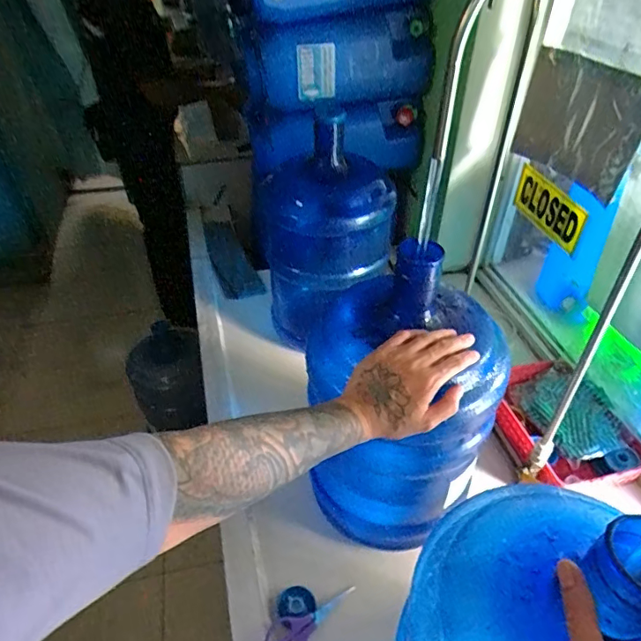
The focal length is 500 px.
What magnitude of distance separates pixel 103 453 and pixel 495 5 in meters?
1.004

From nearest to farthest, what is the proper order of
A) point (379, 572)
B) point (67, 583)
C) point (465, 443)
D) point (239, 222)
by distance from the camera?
1. point (67, 583)
2. point (465, 443)
3. point (379, 572)
4. point (239, 222)

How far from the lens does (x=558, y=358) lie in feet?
3.350

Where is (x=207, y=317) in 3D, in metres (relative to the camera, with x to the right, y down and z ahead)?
(-0.256, -0.006, 1.145)

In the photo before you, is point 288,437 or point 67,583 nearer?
point 67,583

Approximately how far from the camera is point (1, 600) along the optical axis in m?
0.240

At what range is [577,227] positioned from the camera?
3.224 feet

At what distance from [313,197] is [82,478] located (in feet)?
2.515

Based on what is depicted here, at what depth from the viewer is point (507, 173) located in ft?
3.710

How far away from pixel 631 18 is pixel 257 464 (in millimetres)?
875

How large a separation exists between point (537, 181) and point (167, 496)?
3.385 feet

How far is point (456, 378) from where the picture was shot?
1.842 ft

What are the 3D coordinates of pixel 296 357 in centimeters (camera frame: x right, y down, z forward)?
(-5.0, 7.9, 106.8)

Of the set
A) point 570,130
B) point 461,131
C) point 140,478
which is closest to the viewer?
point 140,478

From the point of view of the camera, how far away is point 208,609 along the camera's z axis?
1.286 metres

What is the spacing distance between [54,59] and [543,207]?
115.2 cm

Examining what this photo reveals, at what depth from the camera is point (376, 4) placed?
1063 millimetres

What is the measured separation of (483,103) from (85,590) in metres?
1.107

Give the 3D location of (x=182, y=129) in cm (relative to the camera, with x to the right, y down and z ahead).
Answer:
(-41.4, -57.5, 153.2)

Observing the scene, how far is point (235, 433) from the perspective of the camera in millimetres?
376

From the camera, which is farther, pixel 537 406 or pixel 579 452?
pixel 537 406

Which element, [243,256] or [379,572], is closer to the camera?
[379,572]

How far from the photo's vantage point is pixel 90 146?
5.524 ft
